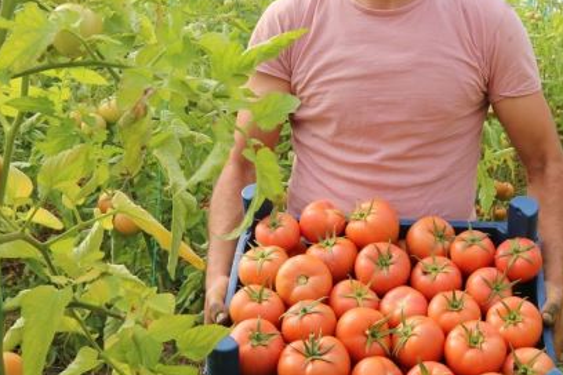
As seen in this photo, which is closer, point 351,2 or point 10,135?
point 10,135

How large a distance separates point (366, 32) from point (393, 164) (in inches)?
14.2

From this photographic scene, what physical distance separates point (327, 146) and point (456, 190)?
36cm

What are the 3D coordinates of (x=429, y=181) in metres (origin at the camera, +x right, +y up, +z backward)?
(0.38, 0.02, -2.02)

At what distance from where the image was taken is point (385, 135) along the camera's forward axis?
203 centimetres

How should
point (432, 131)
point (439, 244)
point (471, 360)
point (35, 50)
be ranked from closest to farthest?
point (35, 50) → point (471, 360) → point (439, 244) → point (432, 131)

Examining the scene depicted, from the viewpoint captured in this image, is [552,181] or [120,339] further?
[552,181]

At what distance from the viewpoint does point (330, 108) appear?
207 cm

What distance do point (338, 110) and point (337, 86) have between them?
6 centimetres

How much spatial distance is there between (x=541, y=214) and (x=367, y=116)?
1.70 feet

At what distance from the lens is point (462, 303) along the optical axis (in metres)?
1.40

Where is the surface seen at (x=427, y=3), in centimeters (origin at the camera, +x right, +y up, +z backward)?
(39, 49, -206)

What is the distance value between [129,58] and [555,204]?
1.44 m

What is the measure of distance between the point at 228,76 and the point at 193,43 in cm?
11

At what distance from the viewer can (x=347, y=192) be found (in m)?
2.04

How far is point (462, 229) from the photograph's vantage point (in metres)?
1.75

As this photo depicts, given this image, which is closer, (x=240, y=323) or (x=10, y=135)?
(x=10, y=135)

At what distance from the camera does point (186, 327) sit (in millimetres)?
1004

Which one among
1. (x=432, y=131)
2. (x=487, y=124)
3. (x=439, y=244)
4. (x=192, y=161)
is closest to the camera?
(x=439, y=244)

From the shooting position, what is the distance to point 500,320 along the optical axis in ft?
4.51

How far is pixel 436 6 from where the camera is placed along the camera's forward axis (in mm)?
2057

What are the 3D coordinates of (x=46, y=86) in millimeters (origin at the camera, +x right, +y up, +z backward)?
(-462, 203, -1639)

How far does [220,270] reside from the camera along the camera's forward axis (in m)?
1.87
